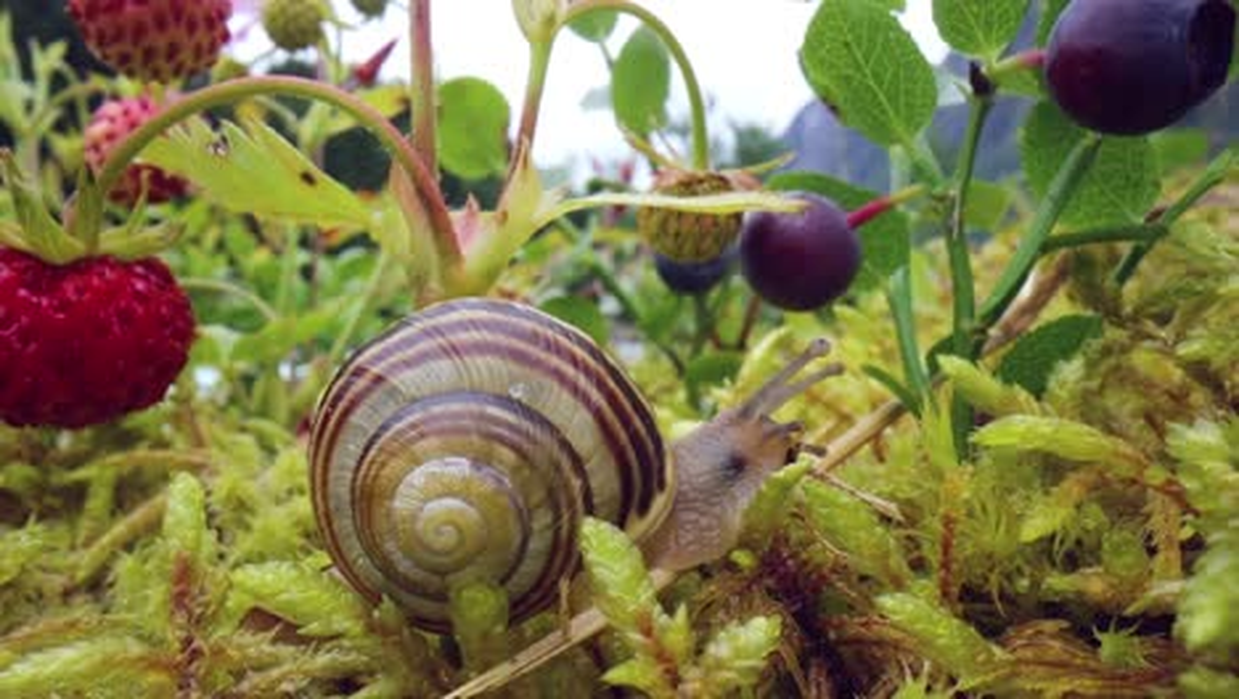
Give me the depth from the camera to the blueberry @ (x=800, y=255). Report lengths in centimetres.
11.4
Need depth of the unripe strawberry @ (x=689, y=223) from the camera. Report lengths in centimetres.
11.9
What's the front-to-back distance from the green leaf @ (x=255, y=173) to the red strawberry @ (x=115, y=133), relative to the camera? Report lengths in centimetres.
3.8
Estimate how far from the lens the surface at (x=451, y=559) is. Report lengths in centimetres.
9.2
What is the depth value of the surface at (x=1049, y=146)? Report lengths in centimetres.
10.9
